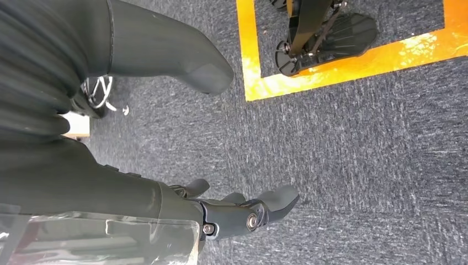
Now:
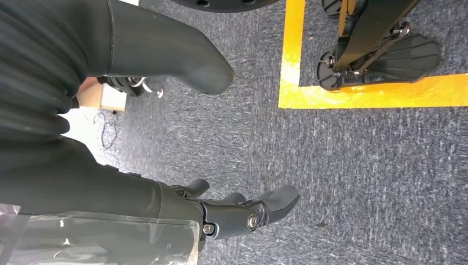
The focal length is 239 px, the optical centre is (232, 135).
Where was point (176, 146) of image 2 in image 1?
[151, 159]
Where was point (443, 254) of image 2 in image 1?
[413, 201]
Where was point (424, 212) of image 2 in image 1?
[390, 168]
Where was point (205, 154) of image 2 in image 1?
[182, 161]
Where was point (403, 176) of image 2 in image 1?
[367, 140]
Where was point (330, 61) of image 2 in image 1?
[285, 47]
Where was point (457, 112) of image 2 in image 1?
[399, 75]
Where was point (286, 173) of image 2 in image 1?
[264, 161]
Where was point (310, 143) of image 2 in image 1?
[282, 128]
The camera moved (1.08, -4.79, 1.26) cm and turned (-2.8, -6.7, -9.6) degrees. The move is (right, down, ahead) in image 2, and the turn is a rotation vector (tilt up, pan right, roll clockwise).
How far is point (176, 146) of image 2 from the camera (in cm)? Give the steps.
In image 1: (151, 159)
Lens distortion: small
Without the rotation = (151, 159) rotated by (2.8, 6.7, 9.6) degrees = (179, 136)
Shift in y = 136 - 146 = -10 px
Pixels from centre = 136 - 135 = 1 px
Depth = (focal length * move down - pixels from centre * move ahead) / shift = (239 * (-4.79) - 1 * 1.26) / (-10) = (-1144.81 - 1.26) / (-10) = -1146.07 / (-10) = 114.6 cm
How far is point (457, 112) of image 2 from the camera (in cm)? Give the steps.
In image 1: (399, 75)
Lens distortion: small
Without the rotation = (399, 75) rotated by (2.8, 6.7, 9.6) degrees = (457, 90)
Shift in y = 90 - 112 = -22 px
Pixels from centre = 90 - 135 = -45 px
Depth = (focal length * move down - pixels from centre * move ahead) / shift = (239 * (-4.79) - (-45) * 1.26) / (-22) = (-1144.81 - (-56.7)) / (-22) = -1088.11 / (-22) = 49.5 cm
